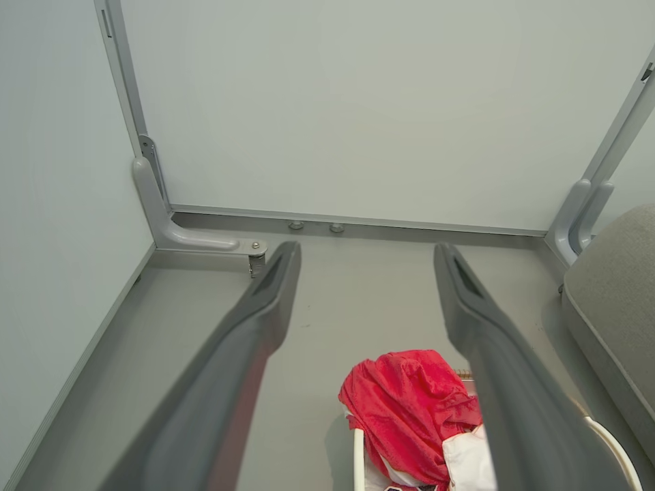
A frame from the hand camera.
> Depth estimate for the clothing at <408, 409>, please. I need it in meters. Format: JSON
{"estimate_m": 0.33}
> The clothing at <408, 409> and point <67, 185>: distance, in meters? Format: JSON
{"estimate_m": 0.47}
> From this vantage point, how far off is point <67, 185>, in meters? Format: JSON
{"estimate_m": 0.42}
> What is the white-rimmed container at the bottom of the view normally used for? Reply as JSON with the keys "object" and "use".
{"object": "basket", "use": "holding or carrying items such as clothes"}
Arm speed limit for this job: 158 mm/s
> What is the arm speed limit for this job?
158 mm/s
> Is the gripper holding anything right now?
No, nothing
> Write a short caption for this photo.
Gripper above a basket of laundry
